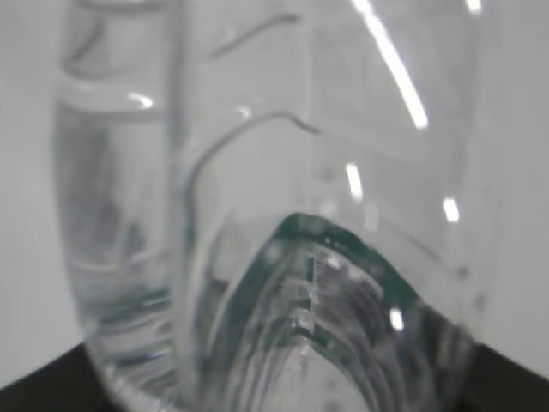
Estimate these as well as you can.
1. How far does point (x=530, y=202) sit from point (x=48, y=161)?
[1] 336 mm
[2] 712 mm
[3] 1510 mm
1
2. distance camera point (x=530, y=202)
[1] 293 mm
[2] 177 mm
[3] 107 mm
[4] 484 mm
1
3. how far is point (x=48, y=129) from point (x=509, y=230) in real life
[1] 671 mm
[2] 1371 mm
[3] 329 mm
3
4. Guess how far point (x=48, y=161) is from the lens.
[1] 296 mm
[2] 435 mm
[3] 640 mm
1
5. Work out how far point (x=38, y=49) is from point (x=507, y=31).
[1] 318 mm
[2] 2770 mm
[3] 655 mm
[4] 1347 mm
1
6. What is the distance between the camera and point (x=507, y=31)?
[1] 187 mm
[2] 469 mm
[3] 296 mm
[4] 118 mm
3
